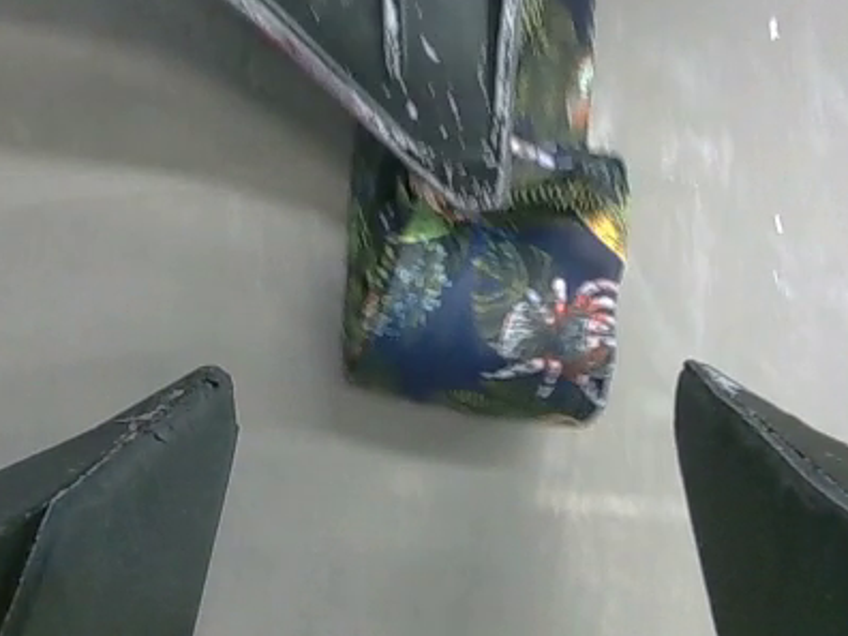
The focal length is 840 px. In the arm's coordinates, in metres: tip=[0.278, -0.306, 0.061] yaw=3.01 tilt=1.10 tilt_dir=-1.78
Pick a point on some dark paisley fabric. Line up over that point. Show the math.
Dark paisley fabric: at (485, 315)
Going straight down, the gripper lands at: (432, 400)
Gap right in the image ≈ 0.010 m
Gap up in the image ≈ 0.016 m
Image right, in the arm's axes = (cos(yaw), sin(yaw)) = (cos(3.01), sin(3.01)) = (-0.991, 0.131)
Image up, in the arm's axes = (-sin(yaw), cos(yaw)) = (-0.131, -0.991)
Move = gap right * image right + gap up * image up = 0.010 * (-0.991, 0.131) + 0.016 * (-0.131, -0.991) = (-0.012, -0.015) m
Target = tip + move = (0.278, -0.306) + (-0.012, -0.015) = (0.266, -0.321) m
Distance to move = sqrt((-0.012)^2 + (-0.015)^2) = 0.019 m
Lined up already (within 0.02 m)? 0.019 < 0.02, so yes
